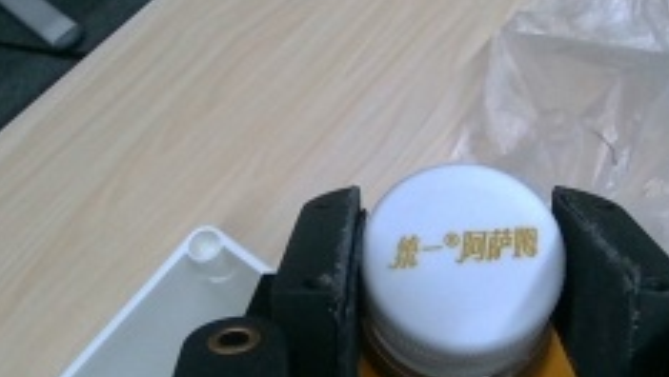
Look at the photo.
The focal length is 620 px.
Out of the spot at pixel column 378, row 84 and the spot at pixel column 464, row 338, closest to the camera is the spot at pixel column 464, row 338.
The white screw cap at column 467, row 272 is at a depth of 3.3 in.
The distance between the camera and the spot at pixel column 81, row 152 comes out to 18.0 in.
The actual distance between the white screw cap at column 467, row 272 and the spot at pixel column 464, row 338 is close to 0.4 in.
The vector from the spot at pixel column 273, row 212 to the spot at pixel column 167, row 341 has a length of 4.2 in.
